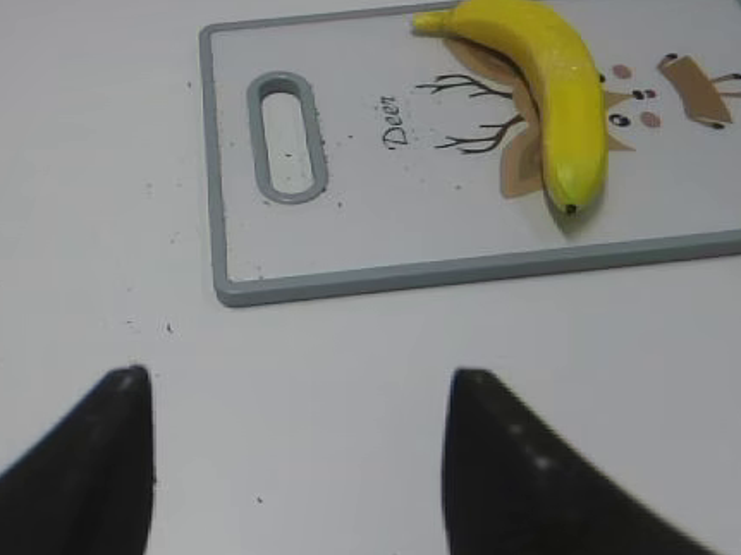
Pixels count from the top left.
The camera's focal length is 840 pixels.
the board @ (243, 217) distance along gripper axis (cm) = 31.4
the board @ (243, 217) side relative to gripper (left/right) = left
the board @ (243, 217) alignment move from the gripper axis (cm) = 2.5 left, then 8.8 down
